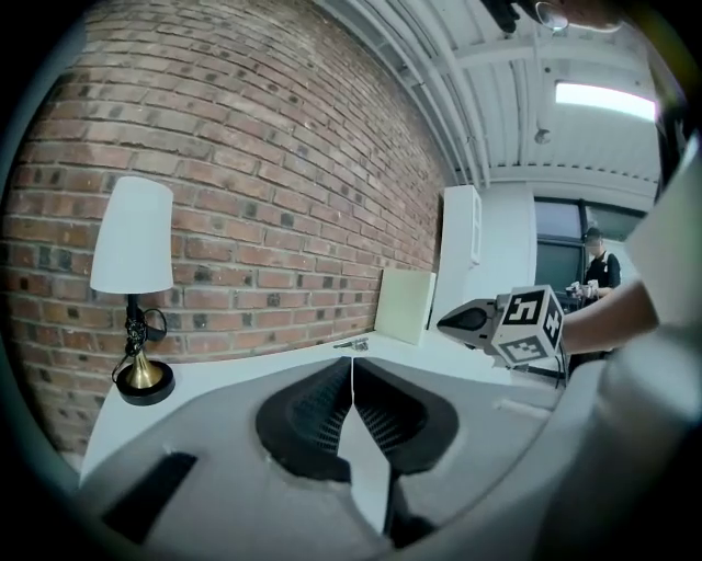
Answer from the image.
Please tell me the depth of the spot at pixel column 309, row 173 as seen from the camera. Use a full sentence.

Looking through the camera, the spot at pixel column 309, row 173 is about 475 mm away.

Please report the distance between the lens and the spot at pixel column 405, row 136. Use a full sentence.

Seen from the camera, the spot at pixel column 405, row 136 lies at a depth of 873 mm.

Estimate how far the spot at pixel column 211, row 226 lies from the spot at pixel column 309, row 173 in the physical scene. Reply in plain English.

Straight-line distance, the spot at pixel column 309, row 173 to the spot at pixel column 211, row 226: 333 mm.

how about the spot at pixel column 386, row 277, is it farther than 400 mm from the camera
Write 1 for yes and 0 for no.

1

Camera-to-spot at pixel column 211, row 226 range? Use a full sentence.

The estimated depth of the spot at pixel column 211, row 226 from the camera is 313 mm.

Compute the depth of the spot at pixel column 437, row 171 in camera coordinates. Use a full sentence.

The picture puts the spot at pixel column 437, row 171 at a depth of 1341 mm.

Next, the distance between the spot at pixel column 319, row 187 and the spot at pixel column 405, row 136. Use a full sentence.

Measured in 3D, the distance from the spot at pixel column 319, row 187 to the spot at pixel column 405, row 136 is 872 mm.

